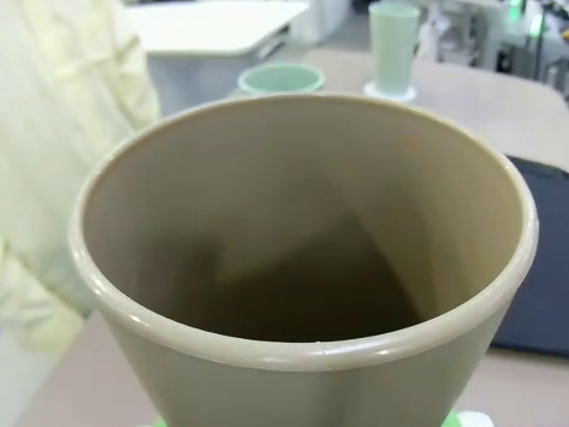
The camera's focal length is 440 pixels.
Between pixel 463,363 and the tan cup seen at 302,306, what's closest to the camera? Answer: Pixel 463,363
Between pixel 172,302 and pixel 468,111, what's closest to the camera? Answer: Pixel 172,302
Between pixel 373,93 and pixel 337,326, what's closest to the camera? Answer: Pixel 337,326
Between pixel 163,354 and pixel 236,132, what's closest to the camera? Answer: Pixel 163,354
